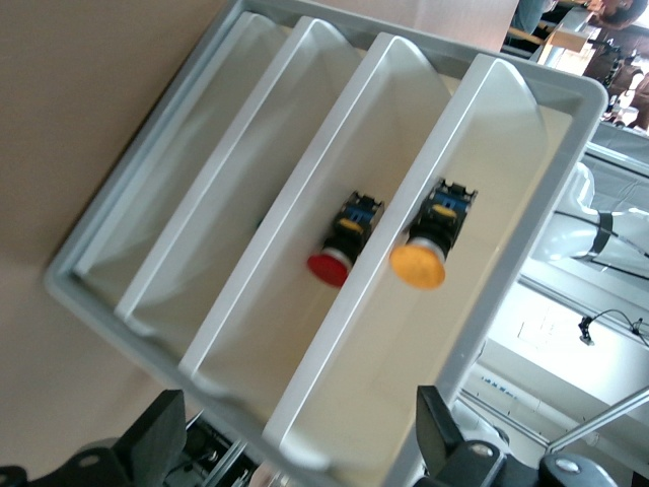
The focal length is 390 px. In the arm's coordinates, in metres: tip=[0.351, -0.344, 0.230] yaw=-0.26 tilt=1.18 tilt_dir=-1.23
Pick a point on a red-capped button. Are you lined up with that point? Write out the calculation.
Red-capped button: at (330, 265)
Going straight down, the gripper lands at: (3, 174)
Error right in the picture ≈ 0.108 m
Error up in the picture ≈ -0.090 m
Picture right, in the arm's axes = (cos(yaw), sin(yaw)) = (cos(-0.26), sin(-0.26)) = (0.966, -0.257)
Picture up, in the arm's axes = (-sin(yaw), cos(yaw)) = (0.257, 0.966)
Move = error right · picture right + error up · picture up = 0.108 · (0.966, -0.257) + (-0.090) · (0.257, 0.966) = (0.081, -0.115) m
Target = tip + move = (0.351, -0.344) + (0.081, -0.115) = (0.432, -0.459) m
Length of the move = √(0.081² + (-0.115)²) = 0.141 m
Lined up (within 0.02 m)? 0.141 ≥ 0.02, so no
